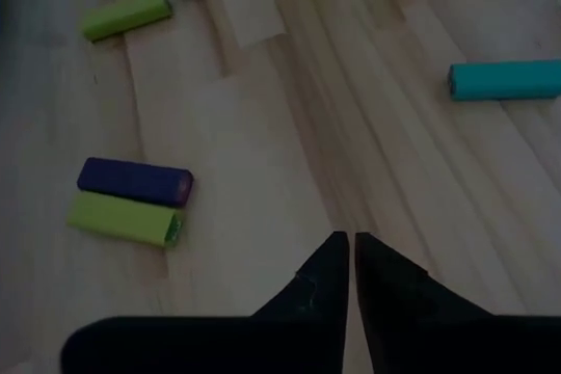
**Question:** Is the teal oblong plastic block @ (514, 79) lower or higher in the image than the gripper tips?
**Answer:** The teal oblong plastic block @ (514, 79) is higher in the image.

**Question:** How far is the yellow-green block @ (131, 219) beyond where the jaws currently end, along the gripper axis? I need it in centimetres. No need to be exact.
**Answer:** Close to 10 cm.

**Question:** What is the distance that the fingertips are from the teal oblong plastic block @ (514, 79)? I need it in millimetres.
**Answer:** About 197 mm.

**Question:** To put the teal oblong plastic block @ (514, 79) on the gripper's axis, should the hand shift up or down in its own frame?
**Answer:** Shift up.

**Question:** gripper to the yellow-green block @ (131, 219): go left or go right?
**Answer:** The answer is left.

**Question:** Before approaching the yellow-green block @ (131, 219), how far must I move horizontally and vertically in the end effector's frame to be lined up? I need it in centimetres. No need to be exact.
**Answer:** Go 13 cm to the left and 4 cm down.

